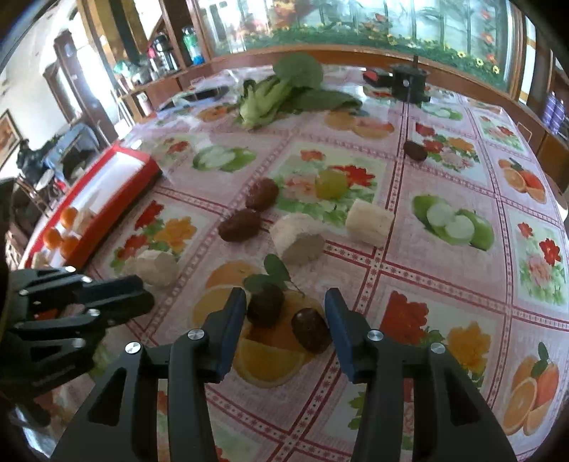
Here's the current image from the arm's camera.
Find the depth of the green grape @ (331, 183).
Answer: approx. 0.158 metres
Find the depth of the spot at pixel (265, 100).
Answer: approx. 0.235 metres
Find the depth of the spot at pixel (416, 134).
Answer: approx. 0.209 metres
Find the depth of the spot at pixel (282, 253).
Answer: approx. 0.127 metres
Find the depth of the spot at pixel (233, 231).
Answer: approx. 0.150 metres
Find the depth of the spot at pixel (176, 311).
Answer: approx. 0.136 metres
